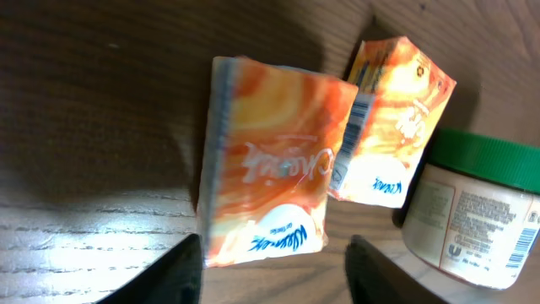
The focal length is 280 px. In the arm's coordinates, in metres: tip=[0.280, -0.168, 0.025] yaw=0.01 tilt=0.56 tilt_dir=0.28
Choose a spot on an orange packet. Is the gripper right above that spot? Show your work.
Orange packet: at (406, 87)
Spot straight below the gripper: (257, 237)
Offset right in the picture ≈ 0.075 m
Offset up in the picture ≈ 0.051 m
Picture right, in the arm's axes = (cos(yaw), sin(yaw)) = (cos(0.01), sin(0.01)) = (1.000, 0.010)
Picture up, in the arm's axes = (-sin(yaw), cos(yaw)) = (-0.010, 1.000)
Move = offset right × picture right + offset up × picture up = 0.075 × (1.000, 0.010) + 0.051 × (-0.010, 1.000) = (0.074, 0.052) m
Goal = tip + move = (0.280, -0.168) + (0.074, 0.052) = (0.354, -0.116) m
Length of the move = √(0.074² + 0.052²) = 0.090 m
Lined up (within 0.02 m)? 0.090 ≥ 0.02, so no
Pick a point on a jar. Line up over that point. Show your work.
Jar: at (471, 225)
Spot straight below the gripper: (257, 237)
Offset right in the picture ≈ 0.124 m
Offset up in the picture ≈ -0.024 m (measured in the arm's xy plane; from this camera angle, the point appears above the landing spot)
Picture right, in the arm's axes = (cos(yaw), sin(yaw)) = (cos(0.01), sin(0.01)) = (1.000, 0.010)
Picture up, in the arm's axes = (-sin(yaw), cos(yaw)) = (-0.010, 1.000)
Move = offset right × picture right + offset up × picture up = 0.124 × (1.000, 0.010) + (-0.024) × (-0.010, 1.000) = (0.124, -0.023) m
Goal = tip + move = (0.280, -0.168) + (0.124, -0.023) = (0.404, -0.191) m
Length of the move = √(0.124² + (-0.023)²) = 0.126 m
Lined up before moving (within 0.02 m)? 0.126 ≥ 0.02, so no
